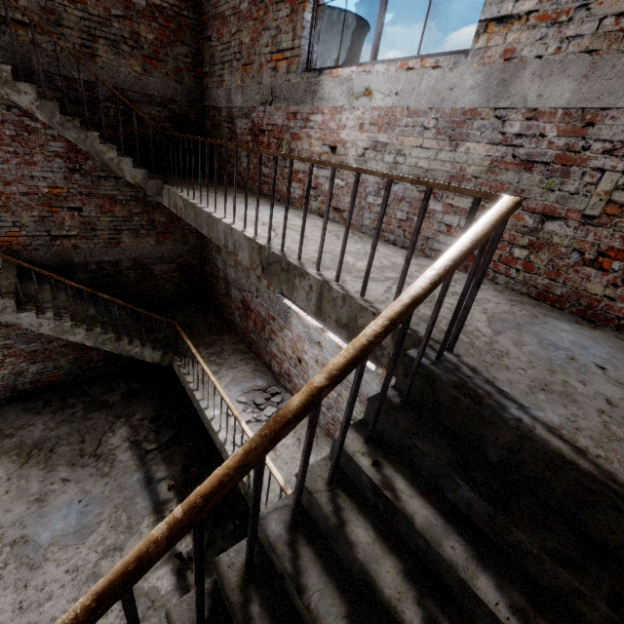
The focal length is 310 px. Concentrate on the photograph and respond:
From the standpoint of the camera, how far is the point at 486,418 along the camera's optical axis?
1.33 metres

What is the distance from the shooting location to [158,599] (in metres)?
4.61

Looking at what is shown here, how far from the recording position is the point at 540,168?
8.13ft

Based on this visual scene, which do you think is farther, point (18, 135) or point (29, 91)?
point (18, 135)

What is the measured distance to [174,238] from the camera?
8.01 metres

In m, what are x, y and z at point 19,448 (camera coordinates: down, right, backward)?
(2.76, -5.91, -6.30)

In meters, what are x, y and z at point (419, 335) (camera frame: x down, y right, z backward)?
(0.14, 0.62, -1.79)

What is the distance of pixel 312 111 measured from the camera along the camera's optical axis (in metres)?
4.37

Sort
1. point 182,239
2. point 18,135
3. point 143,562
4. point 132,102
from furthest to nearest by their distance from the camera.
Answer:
1. point 182,239
2. point 132,102
3. point 18,135
4. point 143,562

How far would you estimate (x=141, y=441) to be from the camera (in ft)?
22.5

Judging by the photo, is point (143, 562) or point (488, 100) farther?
point (488, 100)

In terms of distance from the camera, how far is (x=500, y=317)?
7.28 feet

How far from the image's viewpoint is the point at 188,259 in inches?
334

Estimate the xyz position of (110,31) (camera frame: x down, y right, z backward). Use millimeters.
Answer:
(-5138, -3690, -5719)

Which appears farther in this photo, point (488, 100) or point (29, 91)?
point (29, 91)

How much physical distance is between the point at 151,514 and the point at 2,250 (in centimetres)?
584

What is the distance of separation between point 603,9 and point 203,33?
7173mm

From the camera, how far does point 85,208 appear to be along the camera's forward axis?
6.64 m

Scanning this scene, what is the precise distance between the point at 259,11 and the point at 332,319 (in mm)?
5520

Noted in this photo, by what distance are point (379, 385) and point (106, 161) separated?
202 inches

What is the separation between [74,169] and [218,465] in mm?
6736

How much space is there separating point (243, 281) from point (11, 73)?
14.6ft

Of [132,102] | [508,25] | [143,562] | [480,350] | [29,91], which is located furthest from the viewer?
[132,102]
